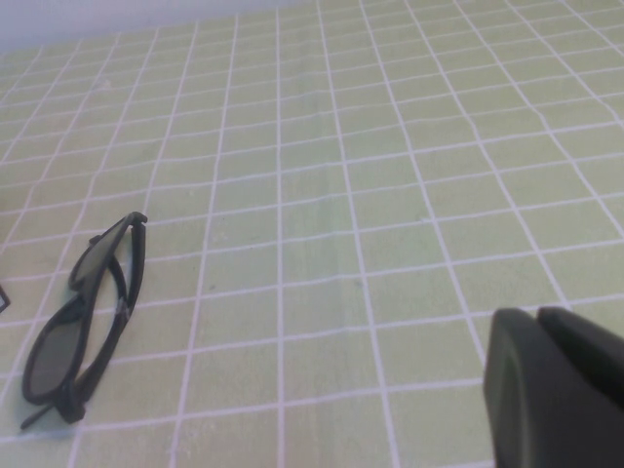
Say the depth of pixel (x=426, y=317).
(1) 0.659m (2) 0.316m
-> (2) 0.316m
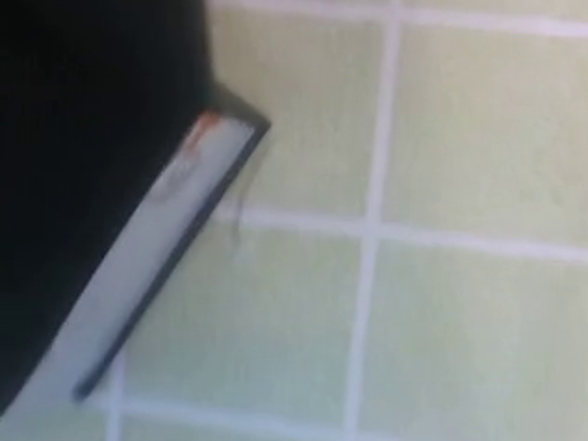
Say the depth of the case at (x=132, y=275).
(1) 0.790m (2) 0.411m (3) 0.214m (4) 1.519m
-> (3) 0.214m
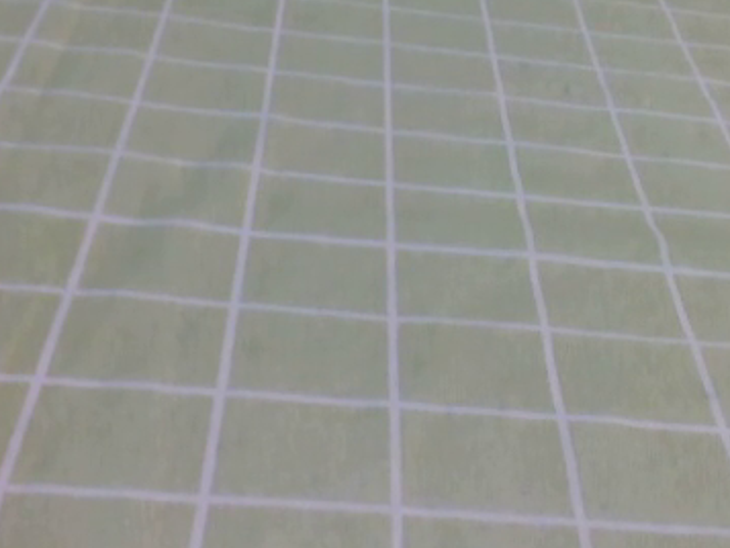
Say the depth of pixel (x=3, y=371).
(1) 0.358m (2) 0.695m
-> (1) 0.358m
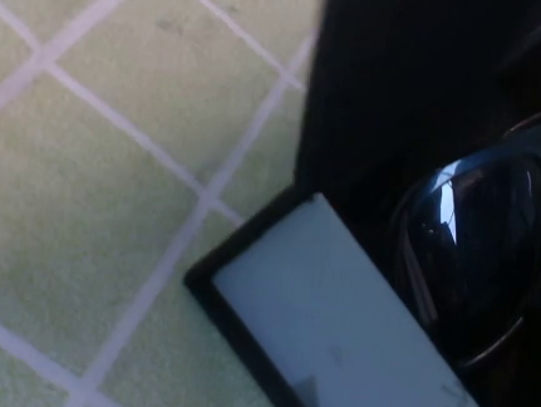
Say the depth of pixel (x=0, y=146).
(1) 0.124m (2) 0.220m
-> (1) 0.124m
